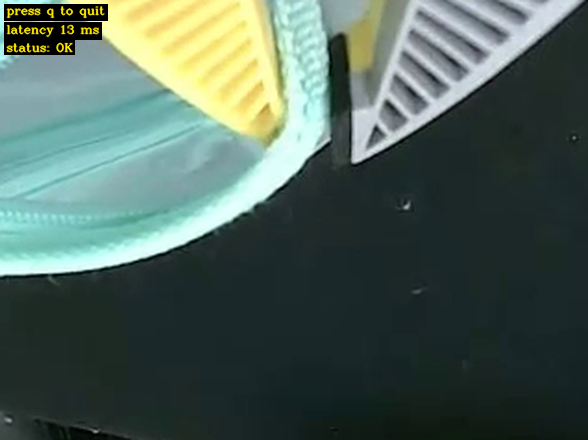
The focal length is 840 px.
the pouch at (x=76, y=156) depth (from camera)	16cm
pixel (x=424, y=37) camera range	11cm
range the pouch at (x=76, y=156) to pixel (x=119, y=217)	2cm
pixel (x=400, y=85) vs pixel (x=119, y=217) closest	Pixel (x=400, y=85)
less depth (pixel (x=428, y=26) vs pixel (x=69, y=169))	Pixel (x=428, y=26)
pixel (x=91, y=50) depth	16cm
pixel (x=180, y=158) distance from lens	16cm
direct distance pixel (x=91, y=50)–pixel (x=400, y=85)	6cm
